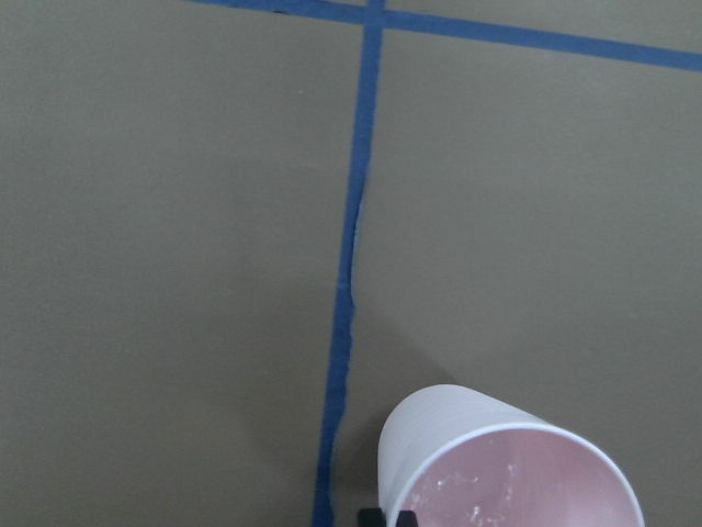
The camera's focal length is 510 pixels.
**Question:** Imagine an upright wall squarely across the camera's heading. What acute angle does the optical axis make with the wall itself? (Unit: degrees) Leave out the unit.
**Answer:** 7

